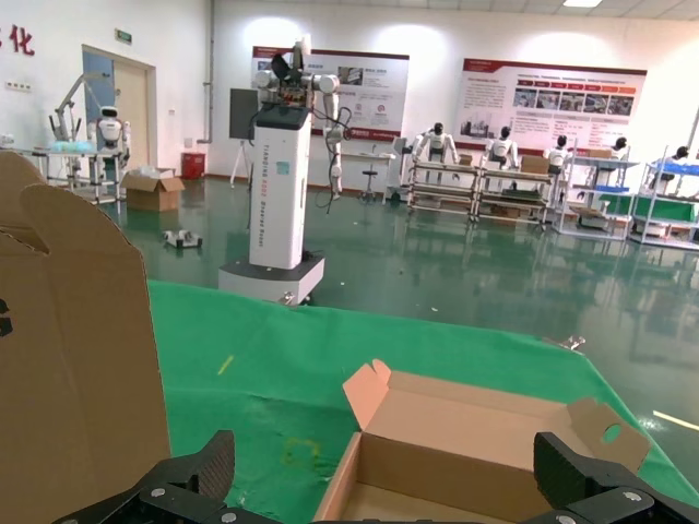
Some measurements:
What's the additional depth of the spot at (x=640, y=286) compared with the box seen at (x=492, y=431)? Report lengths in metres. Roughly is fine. 3.4 meters.
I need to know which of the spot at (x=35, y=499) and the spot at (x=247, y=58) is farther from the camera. The spot at (x=247, y=58).
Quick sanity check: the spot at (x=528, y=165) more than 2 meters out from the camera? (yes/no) Yes.
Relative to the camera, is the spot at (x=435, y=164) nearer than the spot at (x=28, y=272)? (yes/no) No.
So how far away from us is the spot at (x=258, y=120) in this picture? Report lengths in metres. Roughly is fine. 2.3 meters.
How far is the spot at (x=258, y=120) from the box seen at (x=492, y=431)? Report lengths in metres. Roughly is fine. 2.2 meters.
